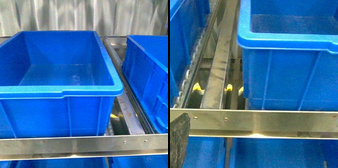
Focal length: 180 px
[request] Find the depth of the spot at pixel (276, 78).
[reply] around 280 mm
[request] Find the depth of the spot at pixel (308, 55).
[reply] around 247 mm
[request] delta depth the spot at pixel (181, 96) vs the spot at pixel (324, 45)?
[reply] around 128 mm
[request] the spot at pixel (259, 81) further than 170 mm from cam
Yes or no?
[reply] yes
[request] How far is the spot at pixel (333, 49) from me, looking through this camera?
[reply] around 224 mm
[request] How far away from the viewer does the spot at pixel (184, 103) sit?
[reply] around 342 mm
